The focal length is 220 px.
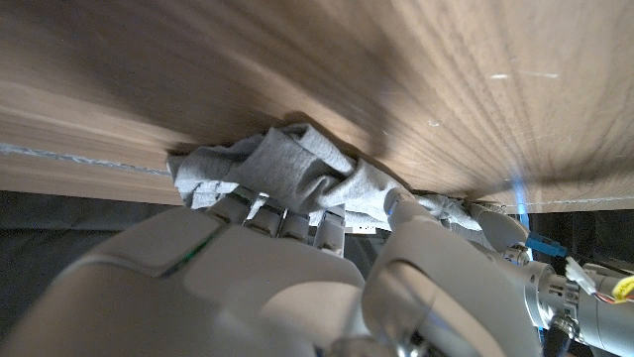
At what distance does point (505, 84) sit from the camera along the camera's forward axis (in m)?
0.08

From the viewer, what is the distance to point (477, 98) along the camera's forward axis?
0.09m

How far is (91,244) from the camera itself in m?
0.35

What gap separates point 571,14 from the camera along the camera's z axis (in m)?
0.06

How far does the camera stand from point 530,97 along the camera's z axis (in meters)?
0.09

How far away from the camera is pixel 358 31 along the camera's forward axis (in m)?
0.06

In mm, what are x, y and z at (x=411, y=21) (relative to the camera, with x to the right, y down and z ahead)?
(25, -39, 57)

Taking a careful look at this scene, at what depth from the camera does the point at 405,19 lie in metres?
0.06

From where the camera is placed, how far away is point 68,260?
0.33 meters

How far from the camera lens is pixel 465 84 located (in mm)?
80
